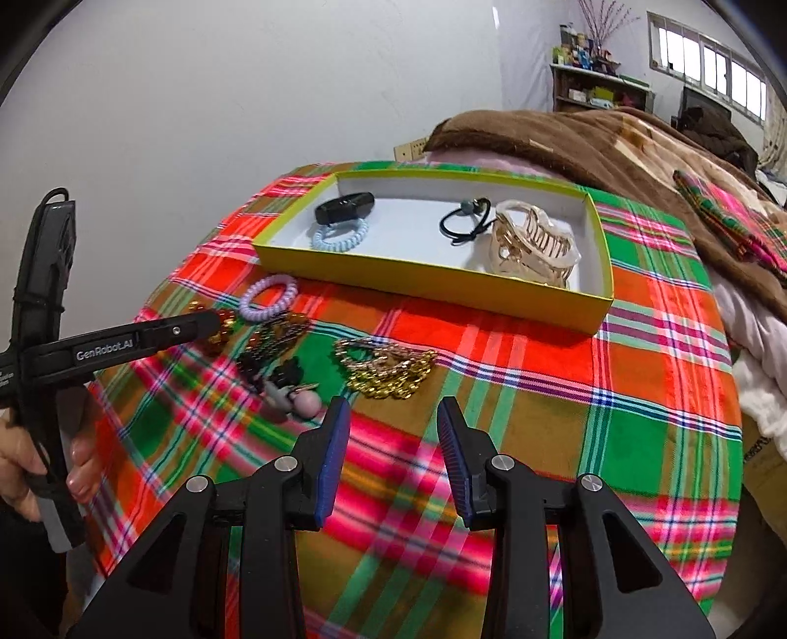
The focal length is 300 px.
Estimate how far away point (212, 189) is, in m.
0.713
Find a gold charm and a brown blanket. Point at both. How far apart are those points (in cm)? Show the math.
Gold charm: pixel (394, 371), depth ≈ 16.9 cm
Brown blanket: pixel (621, 152), depth ≈ 38.6 cm
Gap across the image ≈ 58.6 cm
Depth gap = 38.6 - 16.9 = 21.7 cm
Total distance = √(gap across the image² + depth gap²) = √(58.6² + 21.7²) = 62.5 cm
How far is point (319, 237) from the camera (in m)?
0.266
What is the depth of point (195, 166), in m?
0.634
